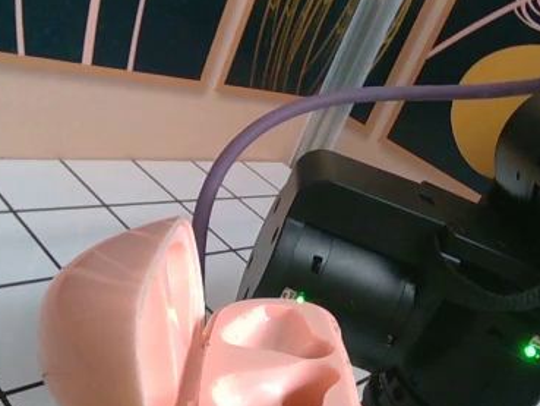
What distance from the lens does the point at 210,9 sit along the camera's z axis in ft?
2.273

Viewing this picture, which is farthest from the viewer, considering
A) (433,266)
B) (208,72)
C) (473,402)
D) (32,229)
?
(208,72)

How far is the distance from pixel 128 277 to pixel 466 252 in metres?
0.145

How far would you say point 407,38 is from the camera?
877 mm

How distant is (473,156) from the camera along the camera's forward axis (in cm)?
82.0

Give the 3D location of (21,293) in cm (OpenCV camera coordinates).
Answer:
(-18.8, 6.9, 42.9)

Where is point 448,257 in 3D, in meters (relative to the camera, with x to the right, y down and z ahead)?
(0.057, 0.018, 0.186)

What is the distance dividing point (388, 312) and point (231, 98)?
24.88 inches

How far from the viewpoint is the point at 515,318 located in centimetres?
19.7

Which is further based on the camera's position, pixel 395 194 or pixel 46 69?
pixel 46 69

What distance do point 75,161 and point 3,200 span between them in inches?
5.46

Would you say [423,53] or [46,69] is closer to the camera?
[46,69]

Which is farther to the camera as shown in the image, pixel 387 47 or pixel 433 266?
pixel 387 47

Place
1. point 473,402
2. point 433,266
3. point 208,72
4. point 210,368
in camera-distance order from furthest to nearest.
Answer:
point 208,72 > point 473,402 > point 433,266 > point 210,368

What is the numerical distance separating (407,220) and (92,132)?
0.539 meters

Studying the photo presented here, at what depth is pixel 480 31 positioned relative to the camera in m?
0.810

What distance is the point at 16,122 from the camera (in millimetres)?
593

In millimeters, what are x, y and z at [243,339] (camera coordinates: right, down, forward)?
(-4, 21, 86)

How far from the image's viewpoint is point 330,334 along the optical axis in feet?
0.271

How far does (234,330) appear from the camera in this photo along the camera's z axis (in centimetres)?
8.5

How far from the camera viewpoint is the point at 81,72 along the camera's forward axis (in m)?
0.616

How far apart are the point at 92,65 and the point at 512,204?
50.8 cm

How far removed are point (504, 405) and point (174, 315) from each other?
174 mm
